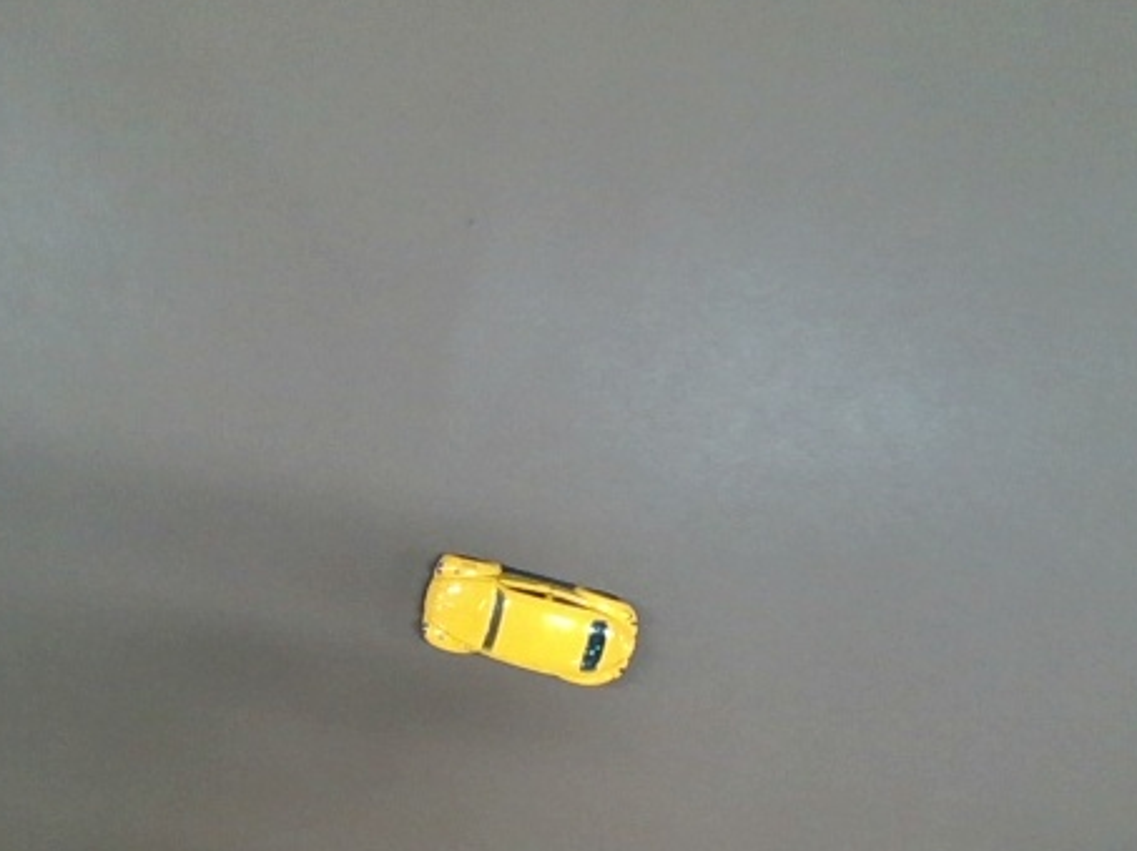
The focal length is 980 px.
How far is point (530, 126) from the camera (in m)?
0.462
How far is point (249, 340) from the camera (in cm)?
47.9
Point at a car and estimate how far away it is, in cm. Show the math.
Pixel: (488, 608)
Edge pixels: (425, 595), (634, 648)
Size in the image = √((634 − 425)² + (648 − 595)²) = 216 px
Real size ≈ 10.3 cm
Depth = focal length × real size ÷ size in the image = 980 × 10.3 ÷ 216 = 46.7 cm
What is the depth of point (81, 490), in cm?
49.1
